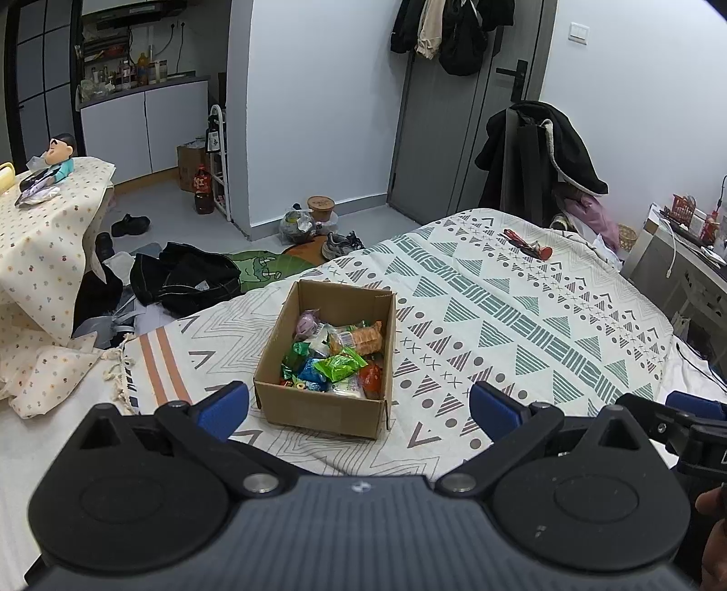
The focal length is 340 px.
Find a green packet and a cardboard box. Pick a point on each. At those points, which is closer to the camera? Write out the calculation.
Green packet: pixel (336, 368), depth ~ 42.0 cm
Cardboard box: pixel (341, 304), depth ~ 52.7 cm
Compare the depths: 42.0 < 52.7
Answer: green packet
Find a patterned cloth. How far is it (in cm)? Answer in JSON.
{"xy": [559, 331], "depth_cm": 59.7}
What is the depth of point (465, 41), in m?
1.115
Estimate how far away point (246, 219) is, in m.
1.558
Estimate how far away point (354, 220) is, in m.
1.855
